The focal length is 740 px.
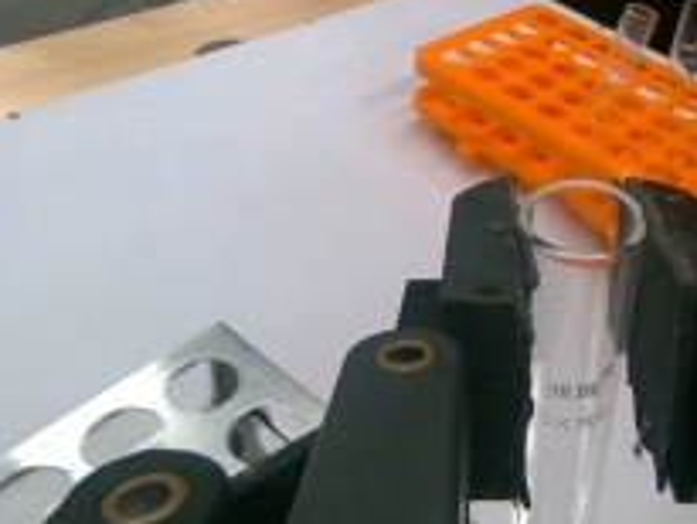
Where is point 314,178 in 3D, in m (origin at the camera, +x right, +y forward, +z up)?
(-0.016, 0.395, 0.044)

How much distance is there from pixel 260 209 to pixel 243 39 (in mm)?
209

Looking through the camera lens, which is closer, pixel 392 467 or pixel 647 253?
pixel 392 467

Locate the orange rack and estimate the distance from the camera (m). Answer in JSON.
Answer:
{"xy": [661, 120], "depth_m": 0.372}

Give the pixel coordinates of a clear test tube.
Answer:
(576, 372)

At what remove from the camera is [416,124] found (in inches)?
17.22

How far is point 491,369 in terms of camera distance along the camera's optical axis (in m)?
0.079

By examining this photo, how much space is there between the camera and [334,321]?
32.5 cm

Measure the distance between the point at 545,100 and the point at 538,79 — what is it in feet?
0.090

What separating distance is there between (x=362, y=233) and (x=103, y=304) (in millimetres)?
116

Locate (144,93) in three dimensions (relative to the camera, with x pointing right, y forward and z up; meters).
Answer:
(-0.111, 0.442, 0.095)

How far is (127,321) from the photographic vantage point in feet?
1.053

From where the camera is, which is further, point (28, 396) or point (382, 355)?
point (28, 396)

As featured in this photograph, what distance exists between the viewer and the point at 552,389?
0.096 metres

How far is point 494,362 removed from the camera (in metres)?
0.079

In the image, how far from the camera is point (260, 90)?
0.452 meters

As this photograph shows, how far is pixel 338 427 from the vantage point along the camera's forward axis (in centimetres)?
6.5

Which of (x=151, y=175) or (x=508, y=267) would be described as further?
(x=151, y=175)

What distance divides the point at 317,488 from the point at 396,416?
0.010 metres
